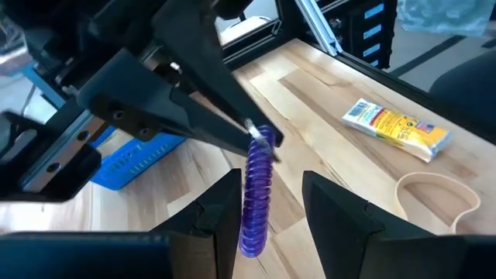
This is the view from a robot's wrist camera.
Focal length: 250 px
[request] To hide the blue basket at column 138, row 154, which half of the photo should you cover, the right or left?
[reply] left
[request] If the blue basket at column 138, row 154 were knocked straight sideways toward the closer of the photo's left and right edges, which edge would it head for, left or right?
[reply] left
